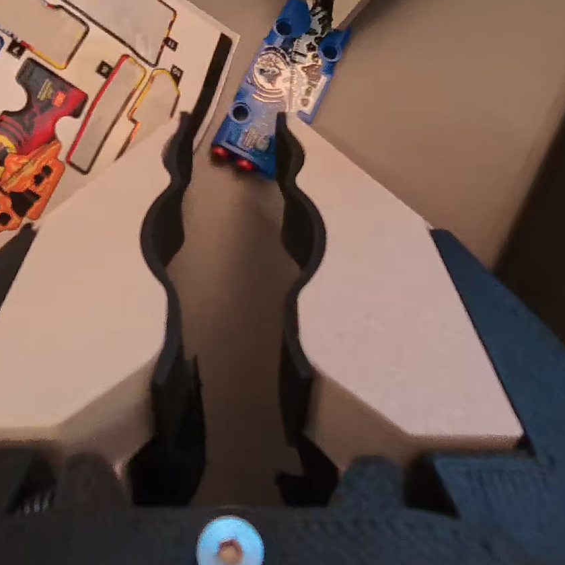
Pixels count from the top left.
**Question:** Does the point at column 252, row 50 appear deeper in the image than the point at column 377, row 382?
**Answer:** Yes

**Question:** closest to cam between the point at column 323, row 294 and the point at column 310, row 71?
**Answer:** point at column 323, row 294

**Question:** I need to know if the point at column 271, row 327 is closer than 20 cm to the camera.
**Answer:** Yes

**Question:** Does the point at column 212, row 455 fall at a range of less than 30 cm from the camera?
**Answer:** Yes

